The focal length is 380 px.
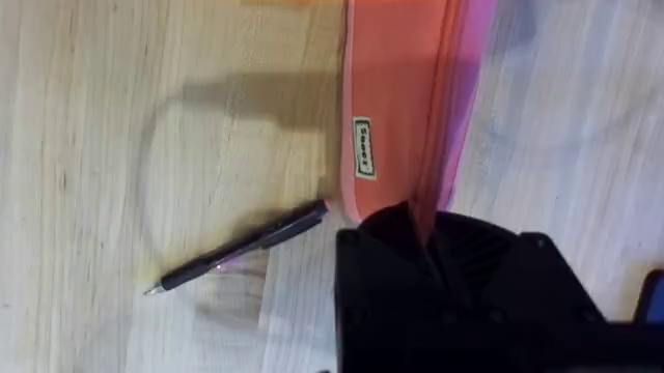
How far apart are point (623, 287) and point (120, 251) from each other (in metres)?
0.38

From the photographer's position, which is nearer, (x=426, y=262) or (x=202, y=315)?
(x=426, y=262)

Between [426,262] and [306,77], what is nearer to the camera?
[426,262]

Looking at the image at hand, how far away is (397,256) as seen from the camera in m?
0.15

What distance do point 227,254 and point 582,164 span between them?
0.27m

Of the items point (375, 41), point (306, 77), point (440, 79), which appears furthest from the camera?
point (306, 77)

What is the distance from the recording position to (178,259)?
272 mm

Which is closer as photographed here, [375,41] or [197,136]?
[375,41]

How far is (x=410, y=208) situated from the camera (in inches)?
7.08

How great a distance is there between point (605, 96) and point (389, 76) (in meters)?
0.19

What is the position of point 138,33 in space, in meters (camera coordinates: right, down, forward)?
(-0.126, -0.104, 0.250)

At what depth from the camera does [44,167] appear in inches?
10.18

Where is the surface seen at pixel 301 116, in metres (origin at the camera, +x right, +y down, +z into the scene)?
(-0.019, -0.052, 0.263)

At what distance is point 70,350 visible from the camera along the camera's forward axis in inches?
10.90

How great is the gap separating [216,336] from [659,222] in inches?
13.55

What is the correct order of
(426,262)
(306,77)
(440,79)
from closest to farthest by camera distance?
(426,262) < (440,79) < (306,77)

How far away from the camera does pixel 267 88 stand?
0.851ft

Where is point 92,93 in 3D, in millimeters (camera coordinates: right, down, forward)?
(-159, -65, 254)

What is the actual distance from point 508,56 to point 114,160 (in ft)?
0.93

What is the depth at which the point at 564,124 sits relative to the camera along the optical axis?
0.895 ft

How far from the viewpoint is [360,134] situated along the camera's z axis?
0.686ft

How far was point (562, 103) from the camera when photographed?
271mm

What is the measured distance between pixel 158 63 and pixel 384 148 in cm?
16.7
